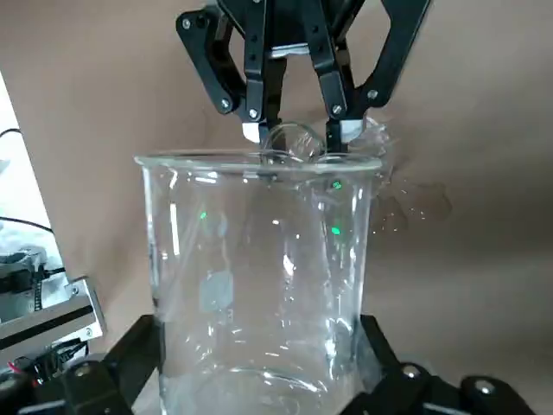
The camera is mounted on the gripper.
From the lens, the surface at (333, 238) is about 18.0 cm away.
From the lens, the surface at (511, 137) is about 29.2 cm away.
From the lens, the surface at (356, 361) is about 13.5 cm away.
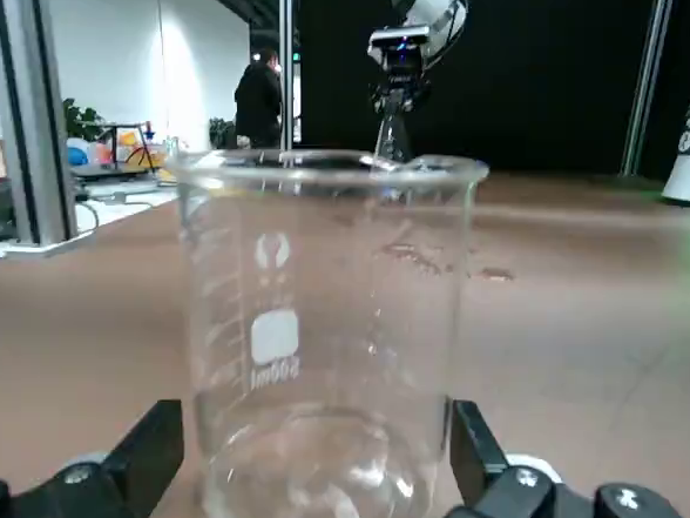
From the lens, the surface at (616, 343) is about 29.8 cm away.
From the lens, the surface at (79, 455) is about 18.4 cm away.
From the lens, the surface at (522, 9) is about 141.1 cm away.
